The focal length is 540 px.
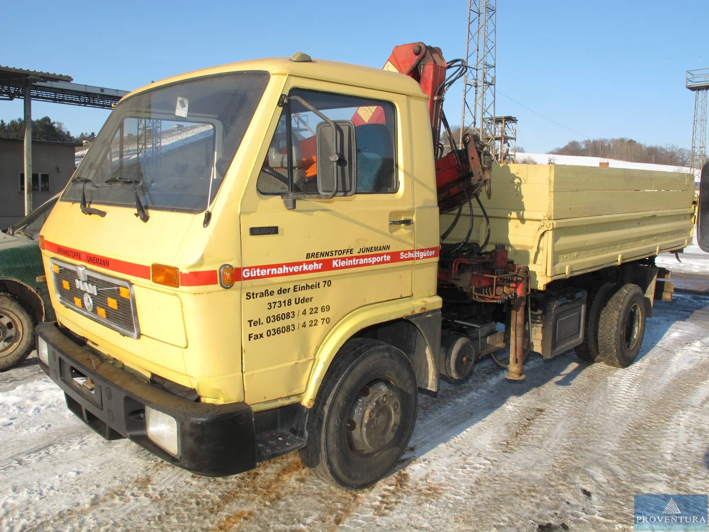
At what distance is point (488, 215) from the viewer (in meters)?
4.75

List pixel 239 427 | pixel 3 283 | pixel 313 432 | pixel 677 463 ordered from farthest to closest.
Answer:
pixel 3 283 > pixel 677 463 > pixel 313 432 > pixel 239 427

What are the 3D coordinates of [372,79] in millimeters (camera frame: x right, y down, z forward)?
(109, -1146, 3340)

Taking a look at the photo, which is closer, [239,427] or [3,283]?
[239,427]

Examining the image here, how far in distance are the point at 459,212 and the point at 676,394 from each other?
289 centimetres

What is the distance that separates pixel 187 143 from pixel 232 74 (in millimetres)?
465

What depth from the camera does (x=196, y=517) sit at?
3168mm

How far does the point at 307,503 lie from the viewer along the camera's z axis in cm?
335

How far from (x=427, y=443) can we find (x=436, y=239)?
5.25 feet

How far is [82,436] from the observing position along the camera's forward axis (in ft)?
13.5

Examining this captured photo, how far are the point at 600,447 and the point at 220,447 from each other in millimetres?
3054

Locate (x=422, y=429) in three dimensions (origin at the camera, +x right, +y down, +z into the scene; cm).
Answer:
(55, 133, 440)

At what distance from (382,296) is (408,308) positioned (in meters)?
0.23

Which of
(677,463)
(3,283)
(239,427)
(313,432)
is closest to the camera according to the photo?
(239,427)

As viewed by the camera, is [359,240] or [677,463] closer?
[359,240]

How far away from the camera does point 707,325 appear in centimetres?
801

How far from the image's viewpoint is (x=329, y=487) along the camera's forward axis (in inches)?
140

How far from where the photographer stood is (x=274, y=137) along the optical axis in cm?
285

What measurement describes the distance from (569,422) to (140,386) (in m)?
3.54

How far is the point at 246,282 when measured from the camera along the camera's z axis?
8.92 feet

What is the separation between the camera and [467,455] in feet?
13.1

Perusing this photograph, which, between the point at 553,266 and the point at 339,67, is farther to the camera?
the point at 553,266

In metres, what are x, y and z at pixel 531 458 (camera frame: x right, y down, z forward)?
(1.31, 1.42, 3.99)
